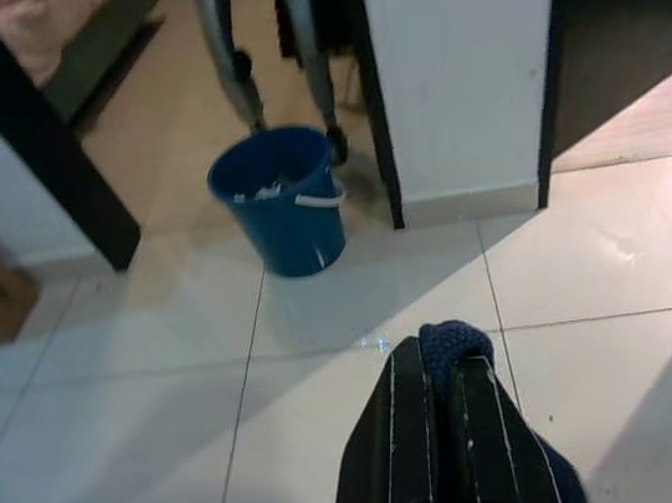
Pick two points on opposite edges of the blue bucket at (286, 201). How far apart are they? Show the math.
Real size ~ 22.1 cm
Edge pixels: (244, 232), (330, 169)
Size in the image = sqrt((330 - 244)**2 + (232 - 169)**2) = 107 px
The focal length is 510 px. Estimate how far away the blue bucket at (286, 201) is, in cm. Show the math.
Depth = focal length * real size / size in the image = 510 * 22.1 / 107 = 105.3 cm
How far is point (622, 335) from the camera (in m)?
0.939
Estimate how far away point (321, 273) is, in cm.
114.5
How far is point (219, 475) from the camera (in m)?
0.879
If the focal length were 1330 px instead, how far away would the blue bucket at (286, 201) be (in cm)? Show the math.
Depth = focal length * real size / size in the image = 1330 * 22.1 / 107 = 274.7 cm
